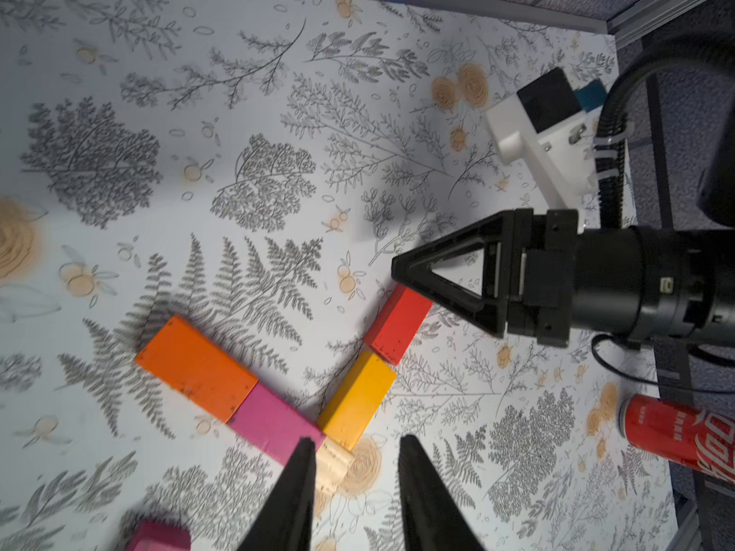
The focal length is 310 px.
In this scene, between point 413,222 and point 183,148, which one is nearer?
point 183,148

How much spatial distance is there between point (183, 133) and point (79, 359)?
130 mm

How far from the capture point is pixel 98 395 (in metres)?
0.160

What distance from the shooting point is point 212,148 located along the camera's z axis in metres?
0.189

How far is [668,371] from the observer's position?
535 mm

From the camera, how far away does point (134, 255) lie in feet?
0.552

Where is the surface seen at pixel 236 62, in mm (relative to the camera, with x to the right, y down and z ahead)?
(-85, -129, 196)

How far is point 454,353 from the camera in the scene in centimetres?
28.6

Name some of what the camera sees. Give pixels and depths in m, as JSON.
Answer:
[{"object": "wood cube", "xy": [333, 465], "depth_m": 0.211}]

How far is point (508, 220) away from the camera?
17.1cm

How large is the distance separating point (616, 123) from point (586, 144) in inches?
1.00

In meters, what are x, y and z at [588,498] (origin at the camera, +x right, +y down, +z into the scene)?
(0.267, 0.254, 0.390)

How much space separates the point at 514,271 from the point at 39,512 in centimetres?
26.7

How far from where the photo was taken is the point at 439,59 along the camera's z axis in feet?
0.922

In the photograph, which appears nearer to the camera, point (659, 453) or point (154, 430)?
point (154, 430)

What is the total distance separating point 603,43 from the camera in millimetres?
420

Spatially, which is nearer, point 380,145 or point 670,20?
point 380,145

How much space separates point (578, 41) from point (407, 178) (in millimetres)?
323
